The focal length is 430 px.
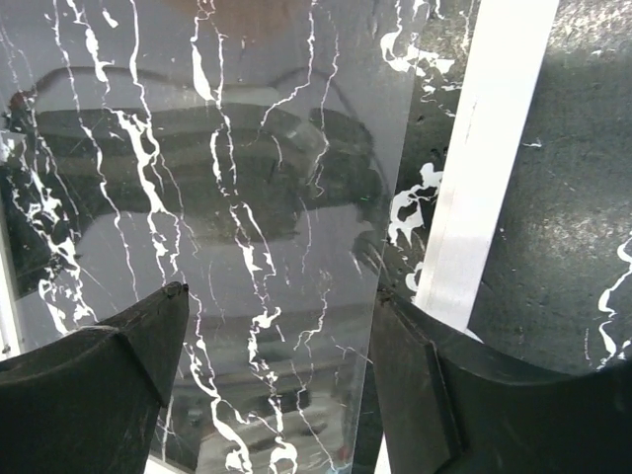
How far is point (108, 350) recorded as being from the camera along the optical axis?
0.083m

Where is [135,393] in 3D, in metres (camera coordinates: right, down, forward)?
(-0.042, 0.036, 0.096)

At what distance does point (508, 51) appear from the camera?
14.9 cm

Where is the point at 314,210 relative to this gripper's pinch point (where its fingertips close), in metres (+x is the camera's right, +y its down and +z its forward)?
(0.014, -0.032, 0.070)

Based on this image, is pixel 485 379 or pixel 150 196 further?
pixel 150 196

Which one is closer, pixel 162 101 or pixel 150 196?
pixel 162 101

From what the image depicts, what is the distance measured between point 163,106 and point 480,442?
0.742 feet

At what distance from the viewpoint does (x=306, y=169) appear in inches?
8.39

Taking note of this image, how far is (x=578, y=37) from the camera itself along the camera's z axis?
6.22 inches

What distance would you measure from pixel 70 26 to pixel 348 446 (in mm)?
297

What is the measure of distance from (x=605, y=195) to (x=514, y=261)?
4.3 centimetres

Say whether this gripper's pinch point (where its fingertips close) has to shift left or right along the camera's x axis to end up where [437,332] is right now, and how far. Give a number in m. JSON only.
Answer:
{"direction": "right", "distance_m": 0.042}

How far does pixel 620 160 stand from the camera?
165 mm

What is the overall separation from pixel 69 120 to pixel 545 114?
0.858 ft

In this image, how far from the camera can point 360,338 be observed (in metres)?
0.232

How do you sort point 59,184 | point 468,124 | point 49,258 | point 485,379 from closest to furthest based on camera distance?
point 485,379 < point 468,124 < point 59,184 < point 49,258

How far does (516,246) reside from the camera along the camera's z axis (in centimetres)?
18.9

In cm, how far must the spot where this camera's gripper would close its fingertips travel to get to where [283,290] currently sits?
9.4

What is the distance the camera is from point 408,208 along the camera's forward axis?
0.659ft

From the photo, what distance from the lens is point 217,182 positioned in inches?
9.24

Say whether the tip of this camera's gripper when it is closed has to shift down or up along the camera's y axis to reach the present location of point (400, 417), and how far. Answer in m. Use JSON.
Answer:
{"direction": "down", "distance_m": 0.025}

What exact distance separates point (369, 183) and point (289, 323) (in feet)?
0.315

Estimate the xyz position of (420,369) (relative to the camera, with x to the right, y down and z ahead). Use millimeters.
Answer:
(21, 27, 88)

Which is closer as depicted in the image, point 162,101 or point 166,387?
point 166,387

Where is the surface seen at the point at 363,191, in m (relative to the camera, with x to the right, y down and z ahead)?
(0.023, -0.022, 0.206)

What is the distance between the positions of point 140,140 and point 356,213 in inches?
5.31

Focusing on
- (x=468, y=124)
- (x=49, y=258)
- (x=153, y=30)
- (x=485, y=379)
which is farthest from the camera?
(x=49, y=258)
